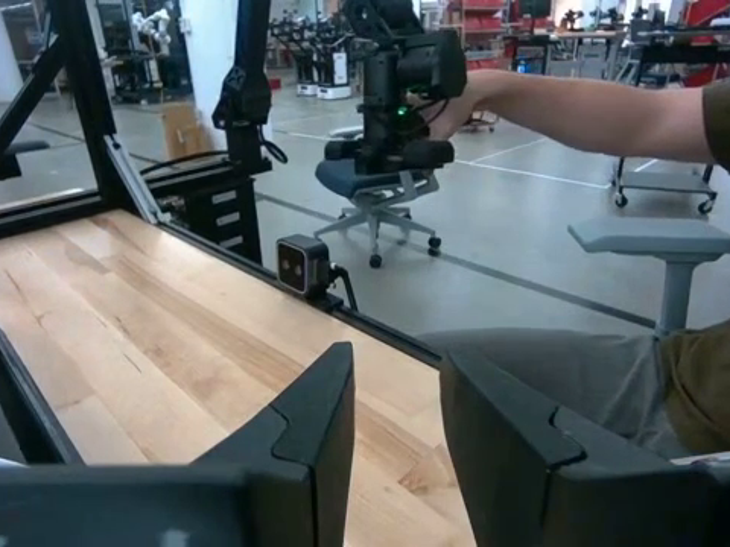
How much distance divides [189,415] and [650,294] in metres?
1.915

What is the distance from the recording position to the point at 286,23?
13.437 ft

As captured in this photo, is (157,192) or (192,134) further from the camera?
(192,134)

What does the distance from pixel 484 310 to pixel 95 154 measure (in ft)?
4.545

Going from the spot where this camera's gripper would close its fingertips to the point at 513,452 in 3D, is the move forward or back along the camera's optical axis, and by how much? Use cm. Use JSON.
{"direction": "back", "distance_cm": 4.0}

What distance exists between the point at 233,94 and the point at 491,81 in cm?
40.9

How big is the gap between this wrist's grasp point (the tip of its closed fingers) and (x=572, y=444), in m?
0.050

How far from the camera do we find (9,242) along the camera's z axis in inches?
23.22

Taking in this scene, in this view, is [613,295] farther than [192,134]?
No

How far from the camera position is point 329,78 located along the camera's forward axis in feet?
13.963

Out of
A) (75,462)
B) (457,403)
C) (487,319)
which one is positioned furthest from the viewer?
(487,319)

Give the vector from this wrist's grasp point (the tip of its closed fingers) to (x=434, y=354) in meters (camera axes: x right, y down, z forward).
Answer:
(0.044, 0.041, 0.259)

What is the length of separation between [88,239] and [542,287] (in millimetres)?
1648

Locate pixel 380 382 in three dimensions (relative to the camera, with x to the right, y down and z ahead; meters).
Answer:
(0.011, 0.076, 0.344)

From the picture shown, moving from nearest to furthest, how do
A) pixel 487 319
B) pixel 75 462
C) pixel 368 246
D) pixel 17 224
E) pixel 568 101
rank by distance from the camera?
pixel 75 462 < pixel 568 101 < pixel 17 224 < pixel 487 319 < pixel 368 246

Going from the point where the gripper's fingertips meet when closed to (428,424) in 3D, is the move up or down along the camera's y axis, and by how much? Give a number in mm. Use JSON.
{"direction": "down", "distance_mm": 75}

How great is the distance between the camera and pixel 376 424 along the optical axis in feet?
1.014

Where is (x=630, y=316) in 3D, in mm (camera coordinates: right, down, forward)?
(910, 149, 1702)

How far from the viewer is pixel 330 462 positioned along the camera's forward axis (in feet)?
0.229

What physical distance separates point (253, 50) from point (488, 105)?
0.375 m

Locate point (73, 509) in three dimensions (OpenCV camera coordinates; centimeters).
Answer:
(-2.1, 1.7, 3.5)

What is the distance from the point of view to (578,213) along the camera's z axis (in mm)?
2543

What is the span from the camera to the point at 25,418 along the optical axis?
1.025 ft

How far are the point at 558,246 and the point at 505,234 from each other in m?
0.245

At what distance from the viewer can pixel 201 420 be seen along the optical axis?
0.315m

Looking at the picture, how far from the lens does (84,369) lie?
1.194 ft

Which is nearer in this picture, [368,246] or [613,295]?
[613,295]
